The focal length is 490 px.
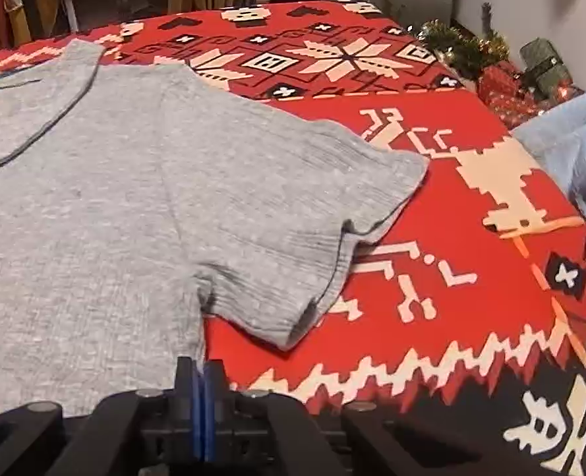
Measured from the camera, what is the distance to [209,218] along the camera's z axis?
0.23 m

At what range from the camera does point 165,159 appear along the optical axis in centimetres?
26.8

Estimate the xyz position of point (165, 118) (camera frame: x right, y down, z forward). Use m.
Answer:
(-0.080, -0.077, 0.299)

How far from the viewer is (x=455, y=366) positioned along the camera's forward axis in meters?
0.18

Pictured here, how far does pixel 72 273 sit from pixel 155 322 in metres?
0.05

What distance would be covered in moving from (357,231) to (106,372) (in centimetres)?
12.5

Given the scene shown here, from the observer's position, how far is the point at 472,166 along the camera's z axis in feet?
0.92

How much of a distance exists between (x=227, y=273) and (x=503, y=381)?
12.2 centimetres

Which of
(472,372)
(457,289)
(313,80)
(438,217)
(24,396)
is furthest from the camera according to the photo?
(313,80)

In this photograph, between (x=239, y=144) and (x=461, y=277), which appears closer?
(x=461, y=277)

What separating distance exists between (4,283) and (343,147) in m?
0.19

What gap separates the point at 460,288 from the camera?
0.21 meters

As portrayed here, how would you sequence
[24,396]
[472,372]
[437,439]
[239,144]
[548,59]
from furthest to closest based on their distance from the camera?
1. [548,59]
2. [239,144]
3. [472,372]
4. [24,396]
5. [437,439]

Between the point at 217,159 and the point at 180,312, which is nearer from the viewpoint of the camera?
the point at 180,312

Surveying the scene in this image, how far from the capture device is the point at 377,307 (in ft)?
0.67

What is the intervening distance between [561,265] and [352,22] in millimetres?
326

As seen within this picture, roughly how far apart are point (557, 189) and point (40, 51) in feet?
1.52

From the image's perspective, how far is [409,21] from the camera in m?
1.70

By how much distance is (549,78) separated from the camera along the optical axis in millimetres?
1206

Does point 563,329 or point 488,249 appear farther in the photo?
point 488,249

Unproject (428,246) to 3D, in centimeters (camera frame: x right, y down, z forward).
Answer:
(6.6, 0.4, 23.0)

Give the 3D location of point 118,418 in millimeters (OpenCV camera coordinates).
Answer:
(-31, 34, 82)

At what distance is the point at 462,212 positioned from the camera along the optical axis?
0.816 feet
